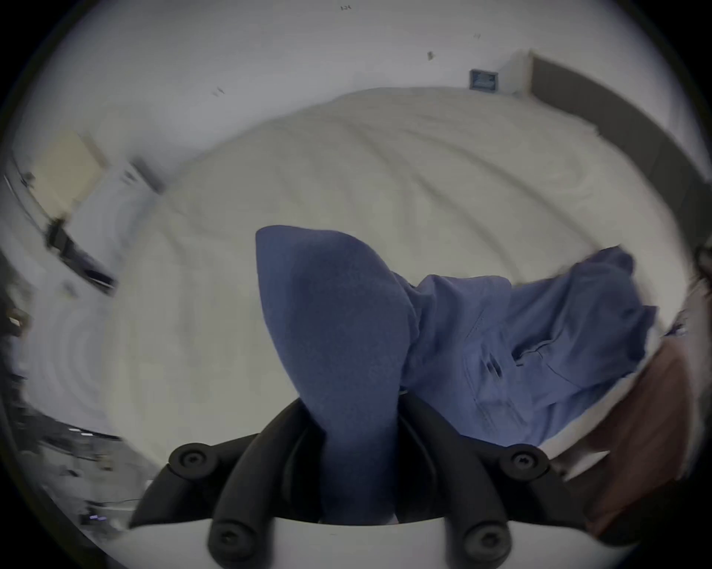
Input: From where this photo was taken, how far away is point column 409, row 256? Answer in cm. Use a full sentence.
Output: Seen from the camera, point column 409, row 256 lies at a depth of 23.0cm.
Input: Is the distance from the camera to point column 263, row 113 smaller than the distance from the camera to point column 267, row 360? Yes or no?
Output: No
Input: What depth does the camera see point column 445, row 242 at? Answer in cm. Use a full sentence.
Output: From where the picture was taken, point column 445, row 242 is about 22.9cm away.
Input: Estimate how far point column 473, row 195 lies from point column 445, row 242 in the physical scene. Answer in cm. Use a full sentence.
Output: The distance from point column 445, row 242 to point column 473, row 195 is 11.0cm.
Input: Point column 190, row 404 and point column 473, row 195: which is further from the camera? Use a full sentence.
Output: Between point column 473, row 195 and point column 190, row 404, the one that lies farther from the camera is point column 473, row 195.
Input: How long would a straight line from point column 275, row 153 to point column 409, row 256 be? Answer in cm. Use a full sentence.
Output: Point column 275, row 153 and point column 409, row 256 are 46.2cm apart.
